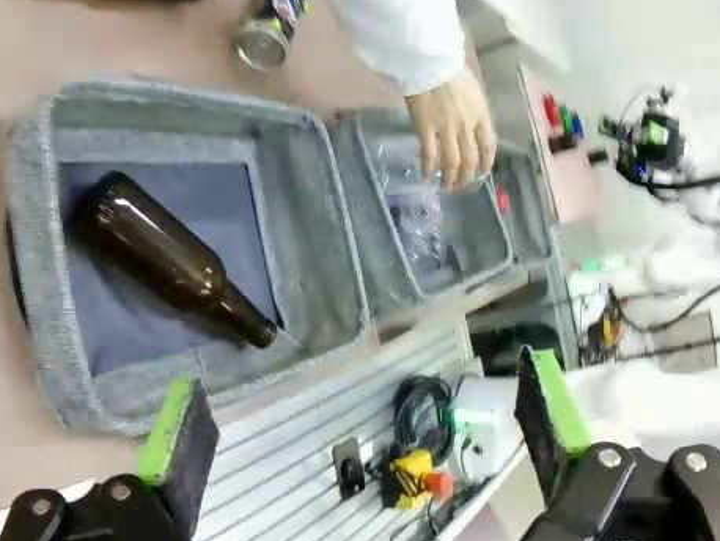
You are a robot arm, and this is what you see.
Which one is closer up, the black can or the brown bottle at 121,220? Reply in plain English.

The brown bottle.

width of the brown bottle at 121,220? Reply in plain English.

Something like 5.2 cm.

